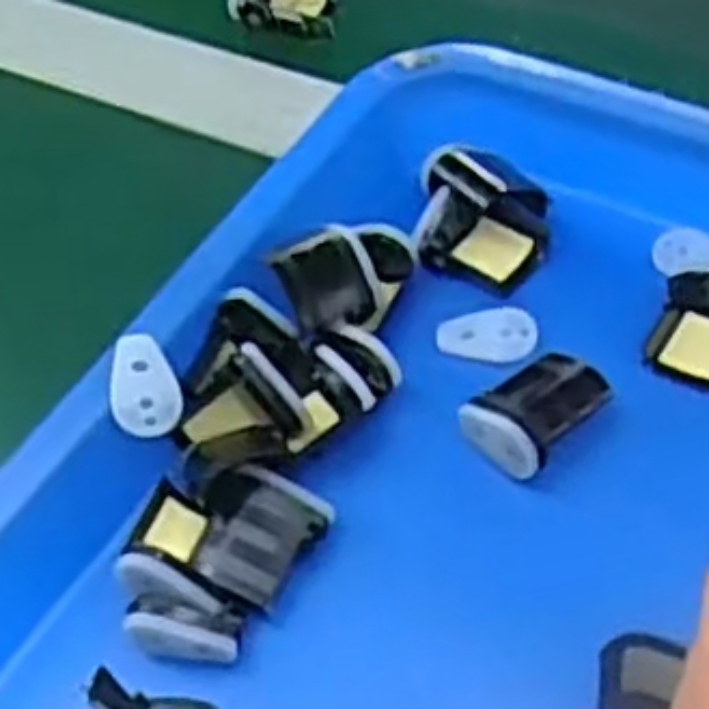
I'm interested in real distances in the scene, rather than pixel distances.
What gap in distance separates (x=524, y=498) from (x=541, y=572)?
2.8 cm

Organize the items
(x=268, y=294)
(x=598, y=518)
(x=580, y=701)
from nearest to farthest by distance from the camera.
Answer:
(x=580, y=701)
(x=598, y=518)
(x=268, y=294)

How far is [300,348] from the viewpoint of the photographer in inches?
19.17

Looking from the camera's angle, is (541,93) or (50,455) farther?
(541,93)

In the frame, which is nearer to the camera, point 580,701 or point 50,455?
point 580,701

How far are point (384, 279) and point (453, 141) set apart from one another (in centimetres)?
6.4

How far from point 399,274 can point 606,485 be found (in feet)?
0.387

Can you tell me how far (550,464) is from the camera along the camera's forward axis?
1.481 feet

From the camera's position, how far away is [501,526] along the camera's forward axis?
1.452 ft

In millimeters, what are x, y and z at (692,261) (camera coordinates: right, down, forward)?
(124, -34, 491)

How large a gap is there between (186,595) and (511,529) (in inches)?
4.22

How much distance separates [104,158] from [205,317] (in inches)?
6.48

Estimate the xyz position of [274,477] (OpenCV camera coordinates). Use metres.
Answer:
(-0.026, 0.040, 0.446)

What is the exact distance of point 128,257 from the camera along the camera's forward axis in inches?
23.59

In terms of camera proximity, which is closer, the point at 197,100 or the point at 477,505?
the point at 477,505

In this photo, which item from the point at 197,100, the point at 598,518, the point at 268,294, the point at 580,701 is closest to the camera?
the point at 580,701

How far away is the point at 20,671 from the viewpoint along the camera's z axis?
0.439 meters

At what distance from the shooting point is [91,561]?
1.477 ft

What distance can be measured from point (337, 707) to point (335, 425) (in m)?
0.100

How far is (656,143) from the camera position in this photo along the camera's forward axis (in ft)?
1.655

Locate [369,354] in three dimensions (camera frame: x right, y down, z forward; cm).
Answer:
(0.5, 0.0, 47.3)

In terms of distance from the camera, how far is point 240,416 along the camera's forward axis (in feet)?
1.535

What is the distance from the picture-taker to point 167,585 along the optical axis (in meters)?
0.422
